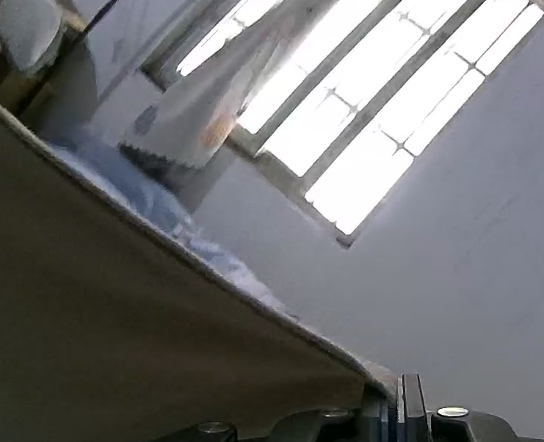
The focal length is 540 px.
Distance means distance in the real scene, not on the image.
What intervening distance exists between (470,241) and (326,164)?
51.4 centimetres

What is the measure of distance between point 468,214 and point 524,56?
54.3 centimetres

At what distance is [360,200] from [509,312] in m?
0.564

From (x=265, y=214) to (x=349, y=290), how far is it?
33.3 centimetres

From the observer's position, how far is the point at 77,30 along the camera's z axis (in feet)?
5.351

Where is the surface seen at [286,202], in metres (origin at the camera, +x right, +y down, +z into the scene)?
(0.043, -0.055, 1.613)

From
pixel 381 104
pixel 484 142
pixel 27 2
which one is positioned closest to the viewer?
pixel 27 2

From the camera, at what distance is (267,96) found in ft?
5.670

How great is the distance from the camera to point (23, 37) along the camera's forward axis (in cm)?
131.8

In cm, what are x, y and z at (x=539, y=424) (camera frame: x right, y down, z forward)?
(73.6, 57.8, 133.7)

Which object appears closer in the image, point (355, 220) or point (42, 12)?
point (42, 12)

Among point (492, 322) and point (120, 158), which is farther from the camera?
point (120, 158)

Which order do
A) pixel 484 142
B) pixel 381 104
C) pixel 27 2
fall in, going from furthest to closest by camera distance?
pixel 381 104 > pixel 484 142 > pixel 27 2

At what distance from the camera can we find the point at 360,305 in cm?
151.2

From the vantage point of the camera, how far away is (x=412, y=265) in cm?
149.9

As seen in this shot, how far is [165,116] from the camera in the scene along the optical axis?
5.209 ft

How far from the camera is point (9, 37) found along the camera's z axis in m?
1.320

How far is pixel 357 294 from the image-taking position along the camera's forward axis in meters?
1.520

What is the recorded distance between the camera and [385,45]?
5.686 ft

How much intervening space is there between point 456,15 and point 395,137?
0.496m

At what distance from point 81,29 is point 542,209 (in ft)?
5.049

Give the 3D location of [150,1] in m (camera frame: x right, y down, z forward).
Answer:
(-0.459, -0.776, 1.825)

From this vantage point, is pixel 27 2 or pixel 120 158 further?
pixel 120 158
